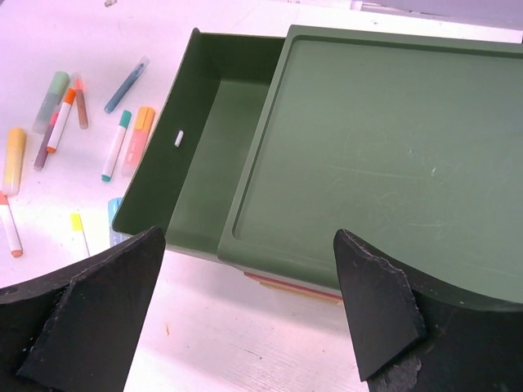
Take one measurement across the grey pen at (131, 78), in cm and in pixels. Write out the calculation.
Real size: about 12.1 cm
Opposite edges: (106, 112), (147, 58)
Size in the image = sqrt((147 - 106)^2 + (112 - 58)^2) = 68 px
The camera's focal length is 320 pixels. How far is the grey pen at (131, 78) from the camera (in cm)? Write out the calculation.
Distance = focal length * real size / size in the image = 320 * 12.1 / 68 = 56.9 cm
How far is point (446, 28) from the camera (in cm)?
49.0
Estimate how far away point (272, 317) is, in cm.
38.4
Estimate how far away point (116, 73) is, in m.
0.560
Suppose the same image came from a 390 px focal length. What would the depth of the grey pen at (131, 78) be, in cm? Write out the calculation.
Distance = focal length * real size / size in the image = 390 * 12.1 / 68 = 69.4 cm
